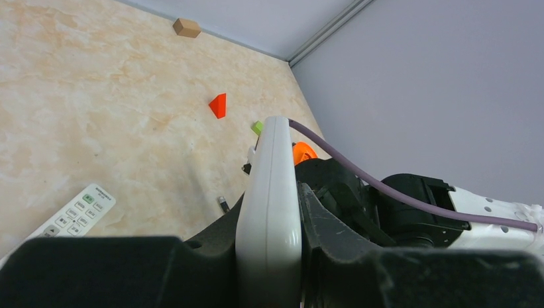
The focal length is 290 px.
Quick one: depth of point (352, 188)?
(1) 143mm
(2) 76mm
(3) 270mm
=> 3
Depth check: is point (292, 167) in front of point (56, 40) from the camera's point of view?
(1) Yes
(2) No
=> 1
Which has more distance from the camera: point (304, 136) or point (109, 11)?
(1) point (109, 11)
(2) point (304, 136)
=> 2
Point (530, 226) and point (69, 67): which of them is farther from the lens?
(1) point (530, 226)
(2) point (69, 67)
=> 2
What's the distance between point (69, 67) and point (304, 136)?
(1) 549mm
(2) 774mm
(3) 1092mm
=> 1
